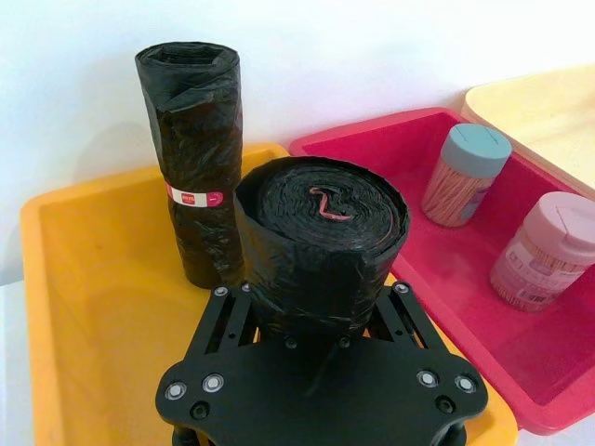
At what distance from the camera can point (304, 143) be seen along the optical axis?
1.014ft

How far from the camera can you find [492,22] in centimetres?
34.3

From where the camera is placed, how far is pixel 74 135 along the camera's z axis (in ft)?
0.77

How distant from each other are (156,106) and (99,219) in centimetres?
12.3

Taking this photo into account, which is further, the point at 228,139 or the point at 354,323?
the point at 228,139

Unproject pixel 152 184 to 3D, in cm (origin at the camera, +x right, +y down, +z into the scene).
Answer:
(-10.4, -2.9, 26.5)

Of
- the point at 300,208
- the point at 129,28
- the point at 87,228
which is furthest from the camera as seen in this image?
the point at 87,228

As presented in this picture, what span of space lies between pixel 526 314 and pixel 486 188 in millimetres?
109

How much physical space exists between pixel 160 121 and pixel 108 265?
5.94 inches

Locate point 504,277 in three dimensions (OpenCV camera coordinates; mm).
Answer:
(163, 42, 285)

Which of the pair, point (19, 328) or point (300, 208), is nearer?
point (300, 208)

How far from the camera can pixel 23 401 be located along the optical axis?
21.1 cm

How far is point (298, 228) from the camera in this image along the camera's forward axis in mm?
106

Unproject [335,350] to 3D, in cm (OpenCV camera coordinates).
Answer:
(1.1, 3.8, 10.9)

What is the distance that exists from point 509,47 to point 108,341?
459 mm

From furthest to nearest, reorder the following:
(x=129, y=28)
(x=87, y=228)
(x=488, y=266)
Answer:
(x=488, y=266) > (x=87, y=228) > (x=129, y=28)

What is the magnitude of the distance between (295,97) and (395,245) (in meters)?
0.22

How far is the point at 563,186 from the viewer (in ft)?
0.95

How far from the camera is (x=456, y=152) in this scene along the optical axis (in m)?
0.30

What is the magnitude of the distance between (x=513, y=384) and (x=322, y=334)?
0.11 meters

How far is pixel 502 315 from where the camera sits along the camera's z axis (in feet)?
0.94

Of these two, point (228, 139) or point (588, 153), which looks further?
point (588, 153)

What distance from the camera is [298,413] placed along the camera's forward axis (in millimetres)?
92
